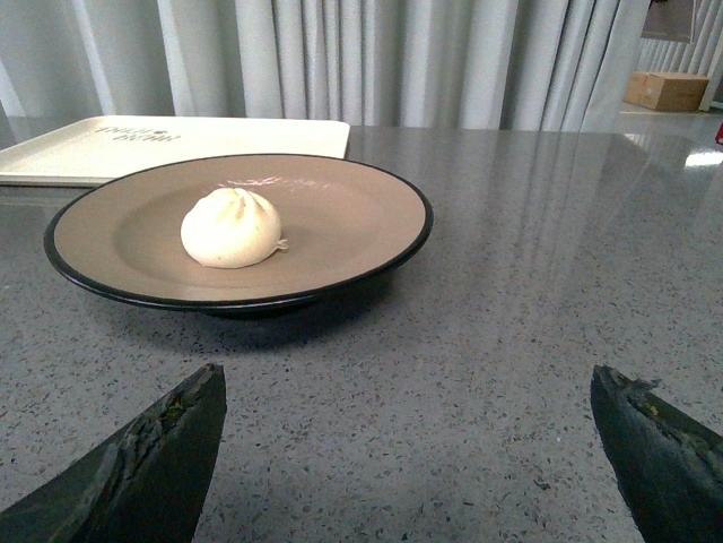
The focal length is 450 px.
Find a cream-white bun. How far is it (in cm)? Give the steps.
Position in the image: (233, 226)
Edge pixels: (181, 239), (279, 217)
Apparent size = √((279 - 181)² + (239 - 217)²) = 100 px
Actual size ≈ 5.8 cm
Depth = focal length × actual size / apparent size = 450 × 5.8 / 100 = 26.1 cm
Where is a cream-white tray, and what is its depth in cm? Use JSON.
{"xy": [69, 154], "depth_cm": 54.0}
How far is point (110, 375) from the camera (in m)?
0.219
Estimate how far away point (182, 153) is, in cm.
55.3
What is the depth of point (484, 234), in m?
0.367
